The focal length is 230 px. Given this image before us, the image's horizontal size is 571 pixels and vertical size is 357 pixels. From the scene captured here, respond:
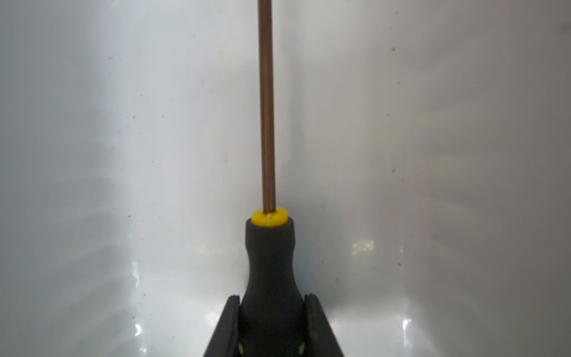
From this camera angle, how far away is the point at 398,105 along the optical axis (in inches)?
3.82

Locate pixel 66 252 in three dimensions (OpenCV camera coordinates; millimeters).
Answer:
(-87, 28, 89)

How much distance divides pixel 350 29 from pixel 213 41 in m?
0.059

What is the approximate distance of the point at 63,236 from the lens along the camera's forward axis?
89 millimetres

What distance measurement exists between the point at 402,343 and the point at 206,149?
12.4cm

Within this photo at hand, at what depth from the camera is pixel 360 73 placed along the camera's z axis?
9.7 centimetres

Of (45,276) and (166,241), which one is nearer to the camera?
(45,276)

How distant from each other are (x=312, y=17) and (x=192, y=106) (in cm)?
6.3

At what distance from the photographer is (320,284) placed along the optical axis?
112 mm

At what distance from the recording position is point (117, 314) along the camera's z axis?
0.108m

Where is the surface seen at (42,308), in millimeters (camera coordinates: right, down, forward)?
(-88, 44, 82)

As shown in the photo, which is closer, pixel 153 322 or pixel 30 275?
pixel 30 275

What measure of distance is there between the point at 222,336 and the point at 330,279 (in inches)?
2.26

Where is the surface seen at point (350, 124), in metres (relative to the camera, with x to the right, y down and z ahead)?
(0.028, -0.022, 0.101)

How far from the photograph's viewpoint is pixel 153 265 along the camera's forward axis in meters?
0.113

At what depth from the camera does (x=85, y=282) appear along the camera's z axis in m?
0.096

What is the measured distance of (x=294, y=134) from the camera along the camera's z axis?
0.103m

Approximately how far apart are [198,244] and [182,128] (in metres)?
0.052

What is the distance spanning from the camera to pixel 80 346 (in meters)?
0.094

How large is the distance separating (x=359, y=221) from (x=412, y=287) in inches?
1.44
